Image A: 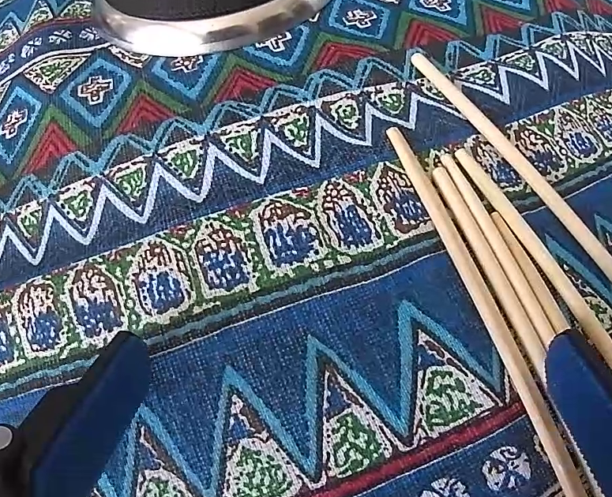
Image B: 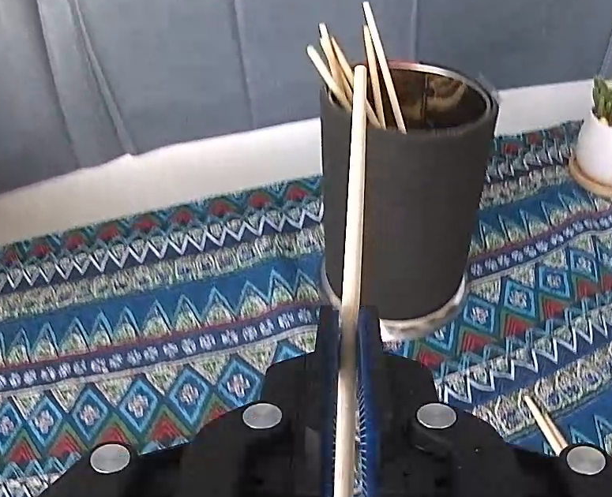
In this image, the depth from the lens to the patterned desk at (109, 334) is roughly 35.7 cm.
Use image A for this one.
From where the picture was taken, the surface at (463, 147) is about 14.9 cm away.
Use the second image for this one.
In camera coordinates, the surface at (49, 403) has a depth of 30.8 cm.
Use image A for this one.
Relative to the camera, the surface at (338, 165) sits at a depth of 14.7 cm.
